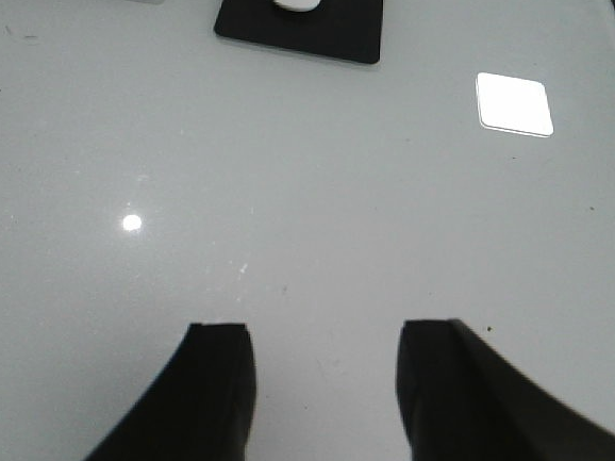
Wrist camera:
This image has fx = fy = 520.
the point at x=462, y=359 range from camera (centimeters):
10.2
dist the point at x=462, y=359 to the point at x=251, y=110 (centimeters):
39.0
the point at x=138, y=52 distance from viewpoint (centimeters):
47.9
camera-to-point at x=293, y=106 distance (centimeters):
46.9
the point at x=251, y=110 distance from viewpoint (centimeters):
46.1
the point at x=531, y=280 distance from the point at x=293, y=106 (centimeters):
24.7
